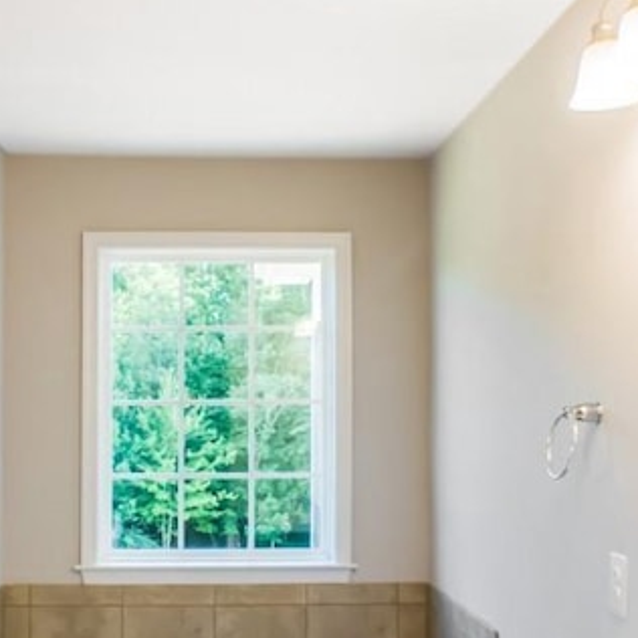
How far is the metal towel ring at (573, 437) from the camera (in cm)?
234.6
